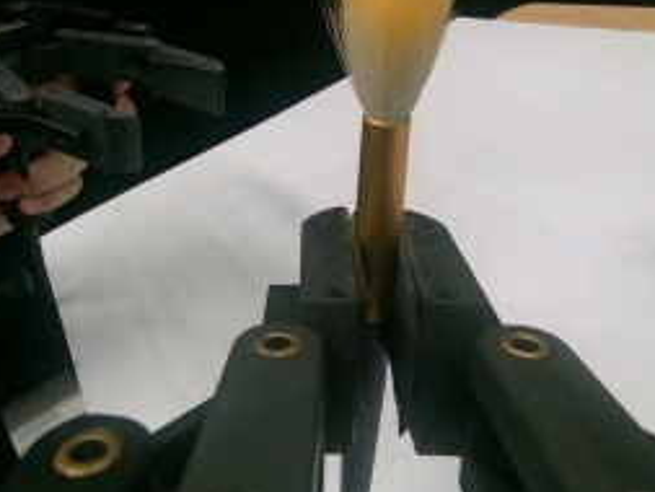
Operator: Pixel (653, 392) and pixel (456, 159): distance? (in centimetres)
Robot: 21.4 cm.
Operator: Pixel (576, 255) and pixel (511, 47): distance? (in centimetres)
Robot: 30.5 cm.
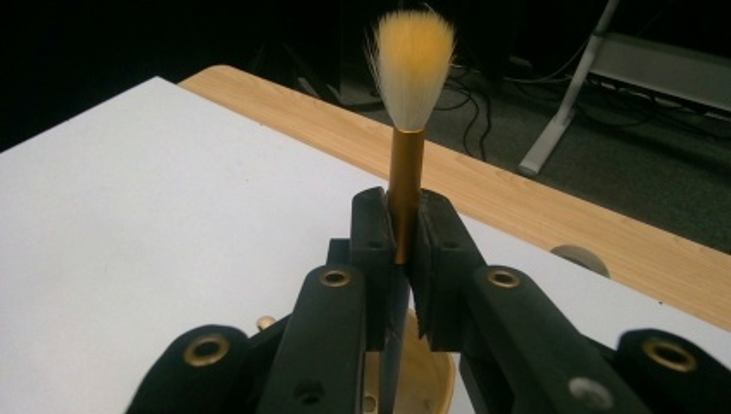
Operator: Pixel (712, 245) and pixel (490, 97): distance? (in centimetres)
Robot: 96.4 cm.
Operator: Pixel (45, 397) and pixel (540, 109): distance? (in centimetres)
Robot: 178.2 cm.
